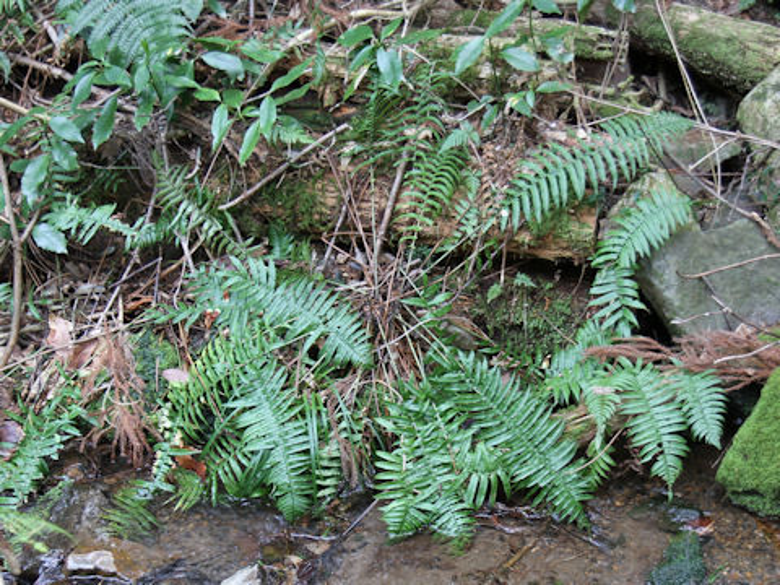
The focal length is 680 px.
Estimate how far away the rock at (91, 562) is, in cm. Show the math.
Opposite edges: (64, 563), (115, 562)
Physical size ≈ 20.6 cm
Apparent size = √((115 − 64)² + (563 − 562)²) = 51 px
Distance from the camera = focal length × physical size ÷ apparent size = 680 × 20.6 ÷ 51 = 274.7 cm
